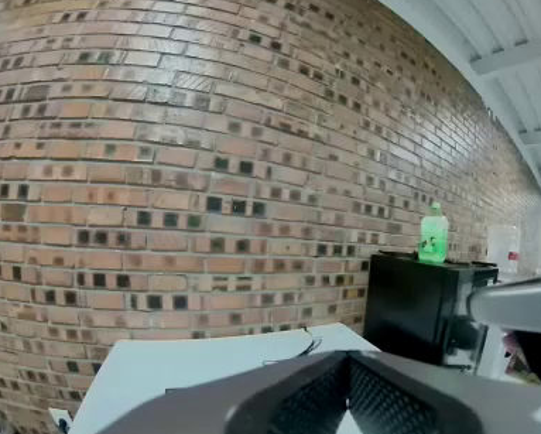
depth of the table located at (165, 364)
I need it in centimeters. Just the number.
Answer: 48.8
Does the camera see the spot at (167, 313) from a shorter distance than the spot at (297, 122)? Return a boolean.
Answer: true
Between the spot at (492, 136) and the spot at (295, 339), which is further from where the shot was taken?
Answer: spot at (492, 136)
Give me the depth of the spot at (250, 79). I need it in centimeters. Just the number.
Answer: 68.8
Is the spot at (287, 243) nearer than 200 cm to the camera or not? Return a boolean.
Answer: true
In three-dimensional space, how far apart are the spot at (297, 122) and the table located at (165, 364)? I need it in centimeters. Just the number.
Answer: 82.6
